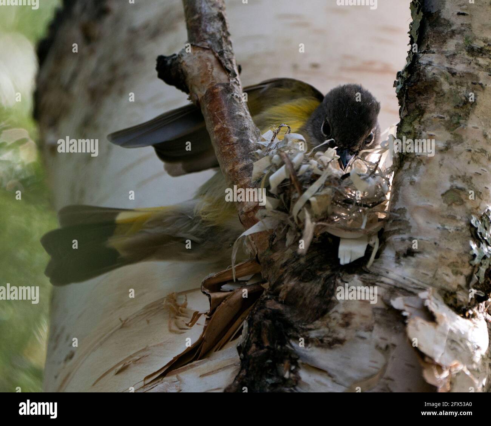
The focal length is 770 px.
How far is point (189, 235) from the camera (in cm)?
37.7
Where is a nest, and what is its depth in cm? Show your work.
Position in the image: (320, 194)
Endpoints: (254, 167), (385, 219)
Apparent size = √((385 - 254)² + (219 - 167)²) = 141 px
True size ≈ 4.8 cm
Depth = focal length · true size / apparent size = 770 · 4.8 / 141 = 26.2 cm
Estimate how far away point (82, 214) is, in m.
0.377
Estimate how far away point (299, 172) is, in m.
0.263
